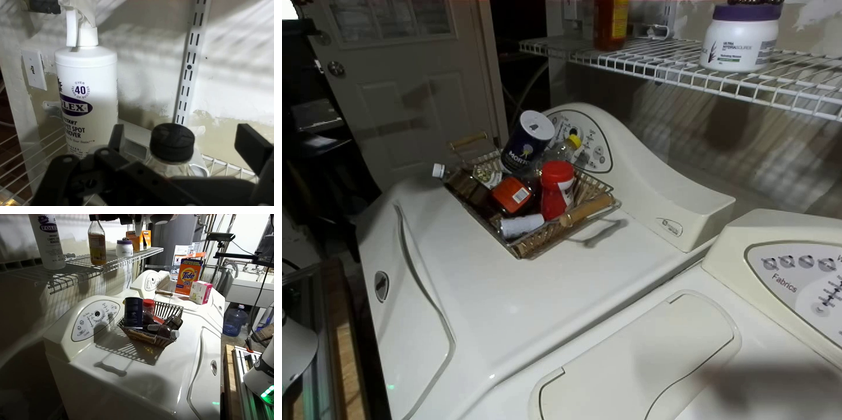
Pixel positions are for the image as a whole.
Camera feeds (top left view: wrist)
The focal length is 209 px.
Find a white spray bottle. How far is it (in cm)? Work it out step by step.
Position in the image: (89, 85)
Edges: (57, 79), (116, 78)
Span in the image = sqrt((116 - 57)^2 + (79 - 78)^2) = 59 px
Actual span ≈ 7.4 cm
Distance from the camera = focal length * actual span / span in the image = 209 * 7.4 / 59 = 26.2 cm
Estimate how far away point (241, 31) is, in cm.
33.5
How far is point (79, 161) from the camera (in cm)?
11.0
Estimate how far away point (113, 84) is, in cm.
28.4
